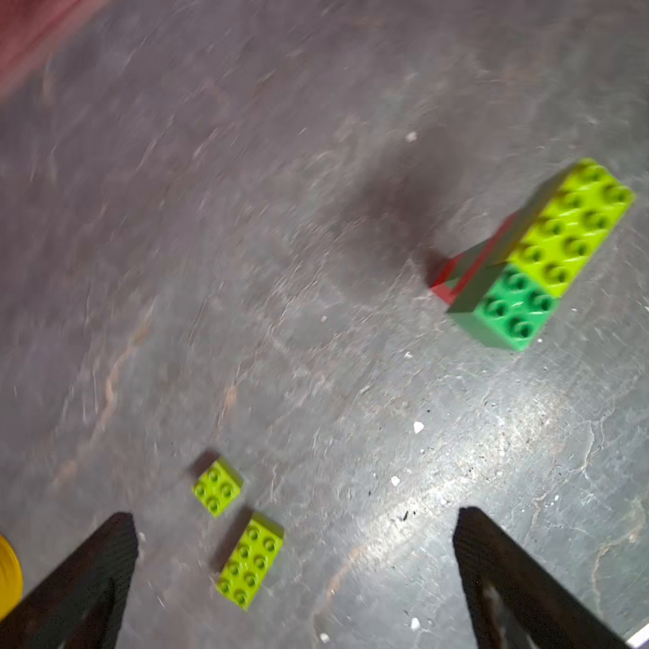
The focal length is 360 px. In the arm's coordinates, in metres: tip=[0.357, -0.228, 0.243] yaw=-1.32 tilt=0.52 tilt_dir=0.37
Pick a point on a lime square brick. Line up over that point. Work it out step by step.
Lime square brick: pixel (218, 488)
Going straight down, the gripper lands at: (313, 396)
Error right in the picture: about -0.081 m
Error up in the picture: about -0.069 m
Picture right, in the arm's axes = (cos(yaw), sin(yaw)) = (cos(-1.32), sin(-1.32)) = (0.248, -0.969)
Picture up, in the arm's axes = (-sin(yaw), cos(yaw)) = (0.969, 0.248)
Move = error right * picture right + error up * picture up = -0.081 * (0.248, -0.969) + (-0.069) * (0.969, 0.248) = (-0.087, 0.061) m
Goal = tip + move = (0.357, -0.228) + (-0.087, 0.061) = (0.270, -0.167) m
Length of the move = sqrt((-0.087)^2 + 0.061^2) = 0.106 m
Lined up already (within 0.02 m)? 0.106 >= 0.02, so no
